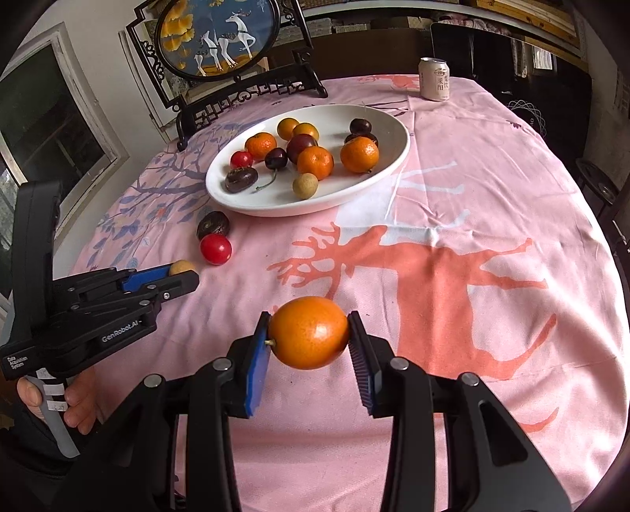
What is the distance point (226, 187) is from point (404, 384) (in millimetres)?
271

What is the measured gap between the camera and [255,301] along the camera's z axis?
19.3 cm

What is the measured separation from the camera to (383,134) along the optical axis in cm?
27.2

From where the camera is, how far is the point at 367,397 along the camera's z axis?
7.1 centimetres

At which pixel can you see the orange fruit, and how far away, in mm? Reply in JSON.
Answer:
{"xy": [308, 332], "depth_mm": 100}

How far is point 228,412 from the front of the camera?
65 millimetres

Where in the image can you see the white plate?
(388,158)

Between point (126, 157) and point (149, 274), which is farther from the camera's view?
point (126, 157)

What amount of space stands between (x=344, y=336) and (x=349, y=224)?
131mm

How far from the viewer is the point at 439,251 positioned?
17.5 cm

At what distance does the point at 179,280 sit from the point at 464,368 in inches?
8.41

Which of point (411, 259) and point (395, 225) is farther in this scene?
point (395, 225)

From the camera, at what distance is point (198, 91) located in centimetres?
114.1

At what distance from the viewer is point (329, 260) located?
0.20 m

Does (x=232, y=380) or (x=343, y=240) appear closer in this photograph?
(x=232, y=380)

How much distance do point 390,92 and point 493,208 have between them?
0.39m

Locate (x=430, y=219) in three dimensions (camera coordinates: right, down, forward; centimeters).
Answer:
(10.6, -3.4, 19.7)

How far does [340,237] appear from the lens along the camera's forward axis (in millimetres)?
211

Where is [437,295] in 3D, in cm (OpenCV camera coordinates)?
(8.9, 2.7, 15.5)
